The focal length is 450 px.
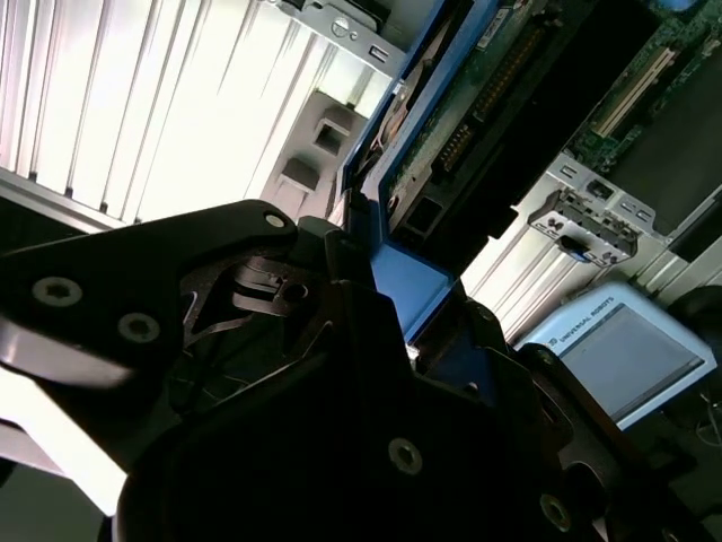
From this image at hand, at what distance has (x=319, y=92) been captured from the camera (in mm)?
440

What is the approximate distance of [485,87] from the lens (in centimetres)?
11.7

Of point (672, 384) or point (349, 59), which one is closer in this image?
point (349, 59)

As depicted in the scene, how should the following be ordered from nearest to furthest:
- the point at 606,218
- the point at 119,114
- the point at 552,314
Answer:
the point at 606,218 < the point at 119,114 < the point at 552,314

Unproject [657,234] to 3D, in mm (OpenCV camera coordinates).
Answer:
(219, -25, 325)

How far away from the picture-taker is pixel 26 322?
6.1 cm

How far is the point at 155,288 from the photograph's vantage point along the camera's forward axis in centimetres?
7.6

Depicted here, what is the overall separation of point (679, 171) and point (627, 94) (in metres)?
0.101

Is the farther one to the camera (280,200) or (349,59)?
(280,200)

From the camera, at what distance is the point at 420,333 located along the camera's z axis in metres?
0.136

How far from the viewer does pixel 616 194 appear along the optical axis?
0.307 meters

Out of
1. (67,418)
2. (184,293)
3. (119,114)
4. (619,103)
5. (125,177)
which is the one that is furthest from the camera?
(125,177)

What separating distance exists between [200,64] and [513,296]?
442 mm

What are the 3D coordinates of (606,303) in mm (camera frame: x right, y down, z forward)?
(290, 40, 521)

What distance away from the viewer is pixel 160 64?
17.07 inches

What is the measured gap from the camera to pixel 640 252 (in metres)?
0.525

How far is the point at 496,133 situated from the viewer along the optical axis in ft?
0.385

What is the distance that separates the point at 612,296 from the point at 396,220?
0.478 meters

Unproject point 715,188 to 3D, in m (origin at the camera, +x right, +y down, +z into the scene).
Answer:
(0.251, -0.057, 0.311)

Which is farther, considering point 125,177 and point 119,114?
point 125,177

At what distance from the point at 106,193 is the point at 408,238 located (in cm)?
48.7

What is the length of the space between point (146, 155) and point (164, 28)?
0.130m
